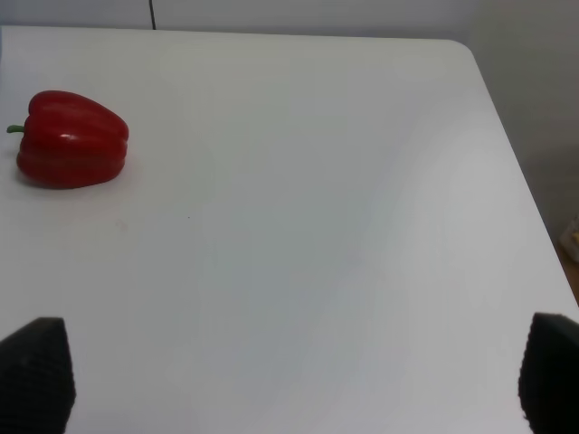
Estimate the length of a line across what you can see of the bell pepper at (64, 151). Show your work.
True size ~ 8.3 cm
Endpoints: (58, 188), (75, 93)
Apparent size = sqrt((75 - 58)**2 + (188 - 93)**2) = 97 px
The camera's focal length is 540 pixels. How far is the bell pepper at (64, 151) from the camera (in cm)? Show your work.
Distance = focal length * true size / apparent size = 540 * 8.3 / 97 = 46.2 cm
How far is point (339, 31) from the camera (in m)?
0.689
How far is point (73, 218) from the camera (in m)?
0.477
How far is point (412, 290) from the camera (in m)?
0.451
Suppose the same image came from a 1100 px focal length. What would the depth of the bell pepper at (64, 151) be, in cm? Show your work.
Distance = focal length * true size / apparent size = 1100 * 8.3 / 97 = 94.1 cm
